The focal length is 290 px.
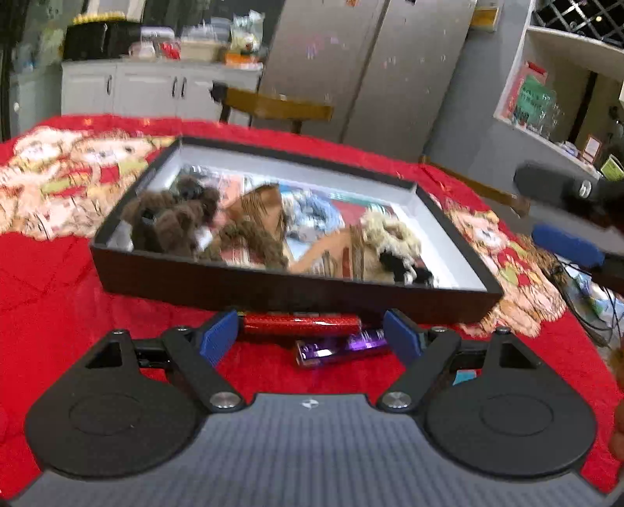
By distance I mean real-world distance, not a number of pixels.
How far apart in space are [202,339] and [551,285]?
0.494m

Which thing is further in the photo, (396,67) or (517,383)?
(396,67)

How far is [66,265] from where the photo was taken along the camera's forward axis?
0.163 m

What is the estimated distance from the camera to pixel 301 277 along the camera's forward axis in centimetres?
16.9

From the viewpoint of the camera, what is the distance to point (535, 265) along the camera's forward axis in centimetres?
38.9

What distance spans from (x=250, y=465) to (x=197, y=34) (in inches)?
74.69

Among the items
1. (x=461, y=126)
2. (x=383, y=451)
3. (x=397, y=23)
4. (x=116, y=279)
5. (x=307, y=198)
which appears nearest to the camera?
(x=383, y=451)

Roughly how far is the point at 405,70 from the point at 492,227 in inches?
44.46

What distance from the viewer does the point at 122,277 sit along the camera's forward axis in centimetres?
15.5

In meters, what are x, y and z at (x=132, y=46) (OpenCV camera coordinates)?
(-1.152, -1.274, 1.272)

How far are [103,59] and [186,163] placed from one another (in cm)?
173.3

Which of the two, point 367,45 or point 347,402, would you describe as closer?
point 347,402

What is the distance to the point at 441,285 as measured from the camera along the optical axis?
264 millimetres

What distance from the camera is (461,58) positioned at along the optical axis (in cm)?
123.6

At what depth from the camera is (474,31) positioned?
111.2cm

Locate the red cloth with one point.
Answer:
(59, 281)

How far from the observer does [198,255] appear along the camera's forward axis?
0.192 metres

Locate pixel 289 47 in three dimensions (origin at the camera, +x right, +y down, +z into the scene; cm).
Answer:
(-10.3, -88.2, 108.7)
